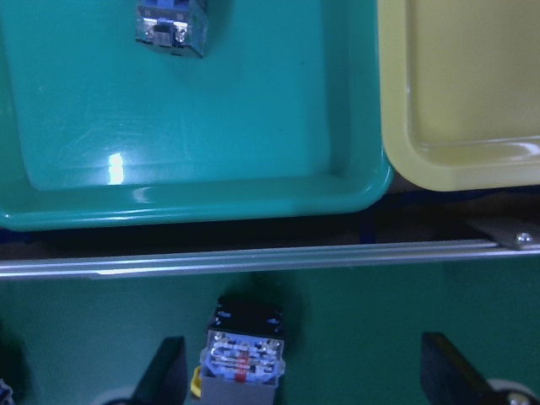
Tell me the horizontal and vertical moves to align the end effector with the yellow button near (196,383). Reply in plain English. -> In the wrist camera view, aligning the jaws with the yellow button near (196,383) takes a move of 4.9 centimeters to the left and 3.4 centimeters down.
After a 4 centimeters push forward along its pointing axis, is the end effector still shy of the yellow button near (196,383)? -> No
